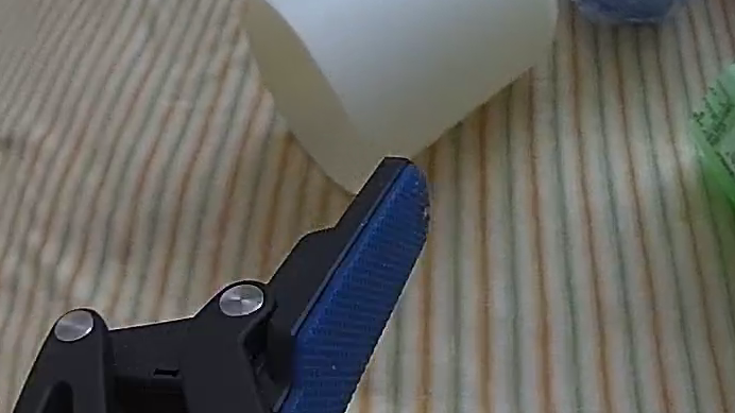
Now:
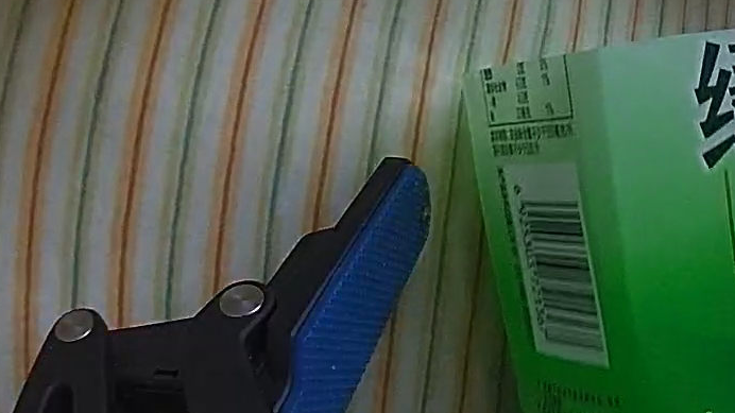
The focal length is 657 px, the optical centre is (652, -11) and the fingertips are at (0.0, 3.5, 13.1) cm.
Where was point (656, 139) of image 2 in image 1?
out of view
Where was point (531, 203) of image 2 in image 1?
[733, 154]
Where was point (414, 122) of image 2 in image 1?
[678, 173]
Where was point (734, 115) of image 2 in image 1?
out of view
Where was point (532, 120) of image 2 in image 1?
[718, 116]
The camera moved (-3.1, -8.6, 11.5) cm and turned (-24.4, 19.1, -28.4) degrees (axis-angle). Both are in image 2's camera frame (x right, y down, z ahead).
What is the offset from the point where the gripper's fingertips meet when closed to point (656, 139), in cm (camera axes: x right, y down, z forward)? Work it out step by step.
Same point in image 1: out of view, so can't triangulate
Depth ≈ 10.6 cm
Right of the camera = (x − centre x) × depth / focal length = (656 − 652) × 10.6 / 657 = 0.1 cm
Down from the camera = (y − centre y) × depth / focal length = (139 − (-11)) × 10.6 / 657 = 2.4 cm
Offset = (right, down, depth) − fingertips = (0.1, 2.4, 10.6) − (0.0, 3.5, 13.1) = (0.1, -1.1, -2.5) cm
Between the fingers? maybe
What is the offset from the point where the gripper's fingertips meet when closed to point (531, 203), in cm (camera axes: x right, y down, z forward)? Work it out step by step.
Same point in image 1: (733, 154)
Lens distortion: small
With the camera's turn undone = (733, 154) rotated by (24.4, -19.1, 28.4) degrees = (498, -158)
Shift in y = -158 − 203 = -361 px
Pixels from centre = -158 − (-11) = -147 px
Depth = (focal length × move down − pixels from centre × move ahead) / shift = (657 × (-8.6) − (-147) × 11.5) / (-361) = (-5650.2 − (-1690.5)) / (-361) = -3959.7 / (-361) = 11.0 cm
Right of the camera ≈ -2.1 cm
Down from the camera ≈ 3.8 cm
Offset = (right, down, depth) − fingertips = (-2.1, 3.8, 11.0) − (0.0, 3.5, 13.1) = (-2.1, 0.3, -2.1) cm
Between the fingers? maybe
